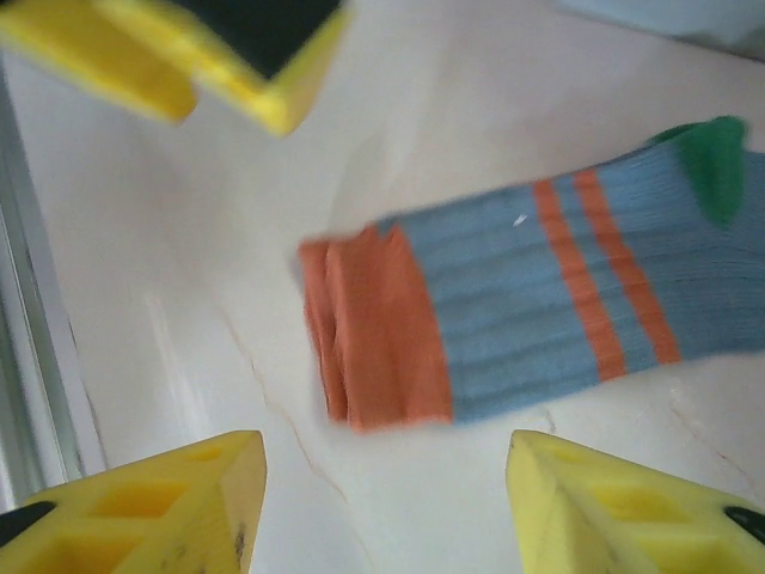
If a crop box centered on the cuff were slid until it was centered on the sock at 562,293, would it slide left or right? Right.
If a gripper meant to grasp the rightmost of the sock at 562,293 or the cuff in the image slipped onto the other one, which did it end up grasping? The cuff.
